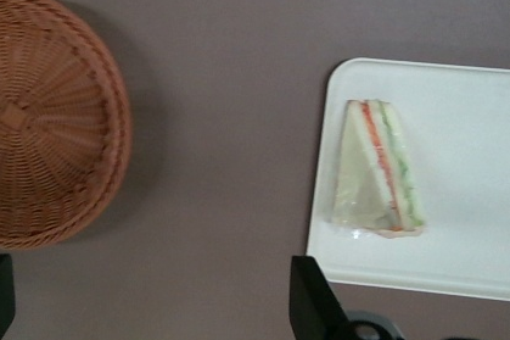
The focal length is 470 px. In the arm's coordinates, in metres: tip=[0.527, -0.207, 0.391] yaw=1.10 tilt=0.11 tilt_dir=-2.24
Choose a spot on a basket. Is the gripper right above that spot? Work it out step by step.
Basket: at (5, 110)
Where the gripper would land: (213, 108)
Offset right in the image ≈ -0.244 m
Offset up in the image ≈ -0.002 m
Image right, in the arm's axes = (cos(yaw), sin(yaw)) = (cos(1.10), sin(1.10)) = (0.454, 0.891)
Image up, in the arm's axes = (-sin(yaw), cos(yaw)) = (-0.891, 0.454)
Move = offset right × image right + offset up × image up = -0.244 × (0.454, 0.891) + (-0.002) × (-0.891, 0.454) = (-0.109, -0.218) m
Goal = tip + move = (0.527, -0.207) + (-0.109, -0.218) = (0.418, -0.425) m
Distance to move = √((-0.109)² + (-0.218)²) = 0.244 m
Lined up (within 0.02 m)? 0.244 ≥ 0.02, so no
